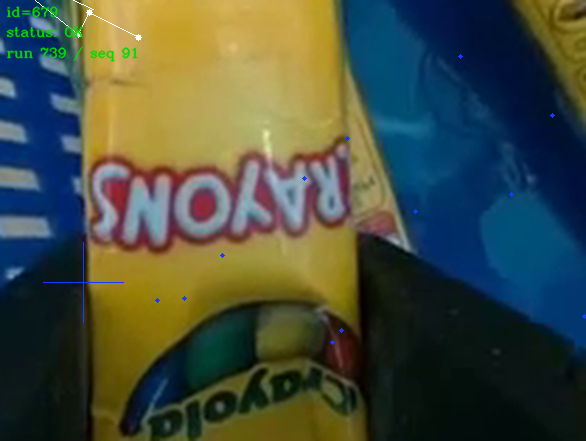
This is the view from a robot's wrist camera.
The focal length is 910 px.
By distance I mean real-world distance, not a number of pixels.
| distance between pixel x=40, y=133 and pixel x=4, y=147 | 0.009 metres |
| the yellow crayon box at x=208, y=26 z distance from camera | 0.088 metres |
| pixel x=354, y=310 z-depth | 0.099 metres |
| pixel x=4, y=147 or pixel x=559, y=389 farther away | pixel x=4, y=147 |
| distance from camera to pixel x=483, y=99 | 0.153 metres |
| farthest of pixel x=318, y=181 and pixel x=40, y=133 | pixel x=40, y=133 |
